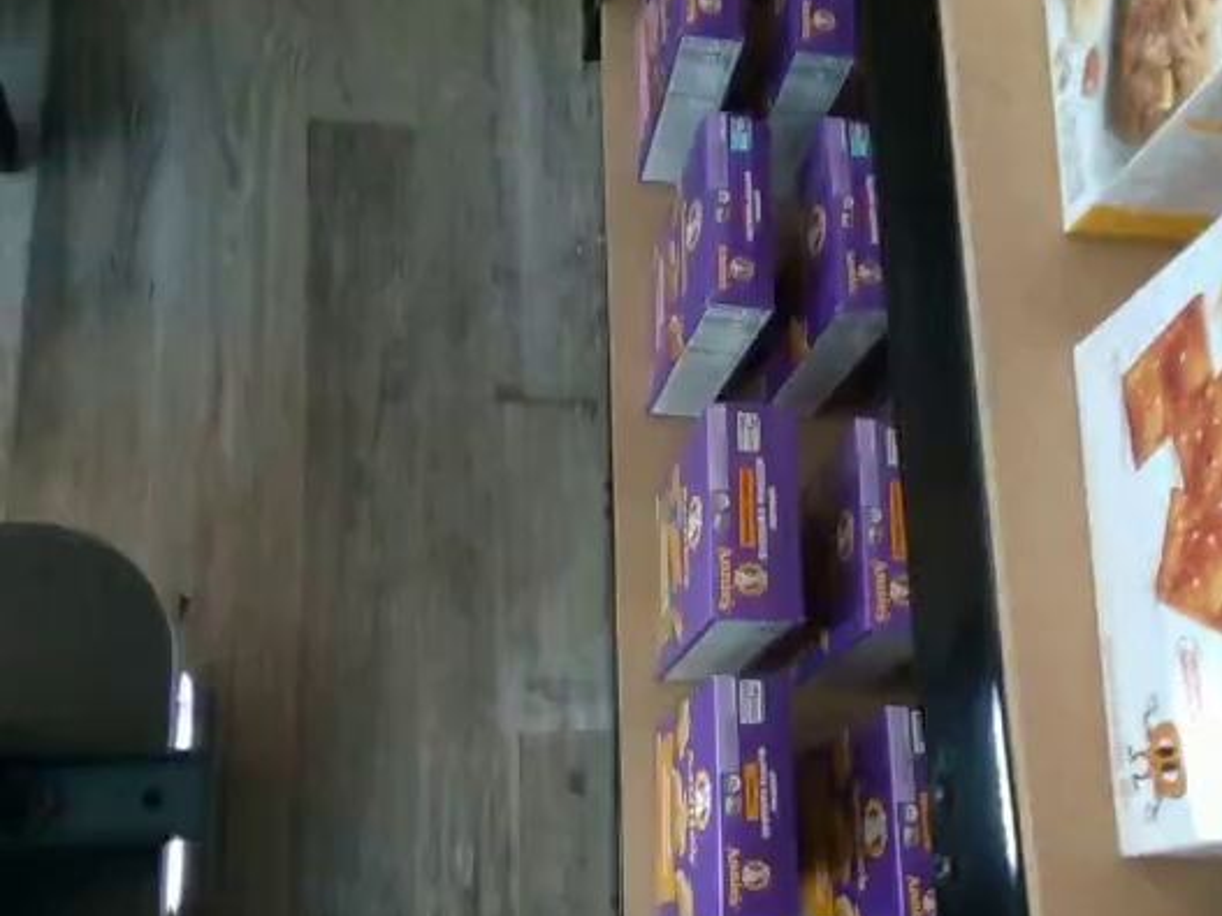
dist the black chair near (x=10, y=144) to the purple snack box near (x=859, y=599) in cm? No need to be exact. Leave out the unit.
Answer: 74
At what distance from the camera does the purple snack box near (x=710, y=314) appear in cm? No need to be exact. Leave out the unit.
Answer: 89
